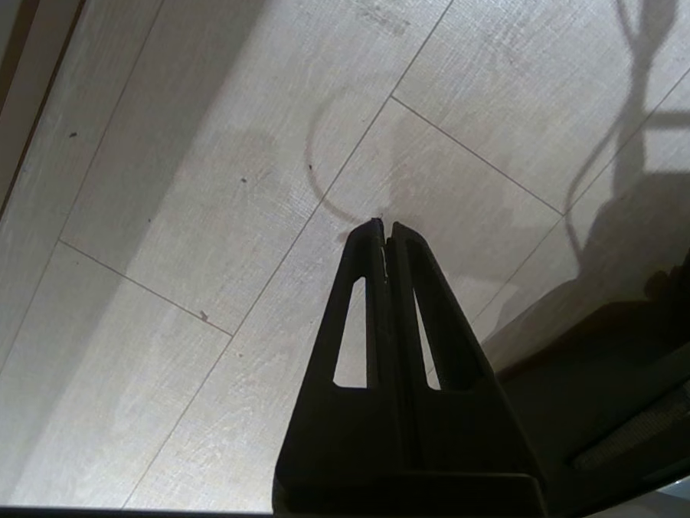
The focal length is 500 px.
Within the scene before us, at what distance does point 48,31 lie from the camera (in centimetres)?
37.4

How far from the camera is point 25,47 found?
0.361m

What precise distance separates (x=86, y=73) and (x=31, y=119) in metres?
0.062

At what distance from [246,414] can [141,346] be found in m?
0.138

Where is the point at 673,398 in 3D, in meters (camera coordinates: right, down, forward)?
(0.200, 0.085, 0.301)

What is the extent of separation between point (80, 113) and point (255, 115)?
0.510 feet

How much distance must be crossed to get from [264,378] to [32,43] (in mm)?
370

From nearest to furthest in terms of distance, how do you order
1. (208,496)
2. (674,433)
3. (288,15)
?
1. (674,433)
2. (288,15)
3. (208,496)

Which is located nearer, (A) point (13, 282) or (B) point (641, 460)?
(B) point (641, 460)

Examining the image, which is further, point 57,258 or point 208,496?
point 208,496

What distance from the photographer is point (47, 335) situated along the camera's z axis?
52.9 cm

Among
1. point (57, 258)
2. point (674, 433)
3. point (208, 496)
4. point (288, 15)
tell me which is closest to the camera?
point (674, 433)

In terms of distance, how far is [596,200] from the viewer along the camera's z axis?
18.03 inches

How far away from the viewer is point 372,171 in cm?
45.1

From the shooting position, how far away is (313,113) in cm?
43.2

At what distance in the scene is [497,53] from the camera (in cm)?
41.0

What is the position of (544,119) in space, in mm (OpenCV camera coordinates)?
(172, -120, 431)

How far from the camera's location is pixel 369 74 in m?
0.419

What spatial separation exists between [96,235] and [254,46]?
0.777 ft

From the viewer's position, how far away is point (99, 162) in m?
0.452

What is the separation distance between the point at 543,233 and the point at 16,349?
56.4 cm

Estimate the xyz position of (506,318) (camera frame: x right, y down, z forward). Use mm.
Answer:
(164, 61, 508)
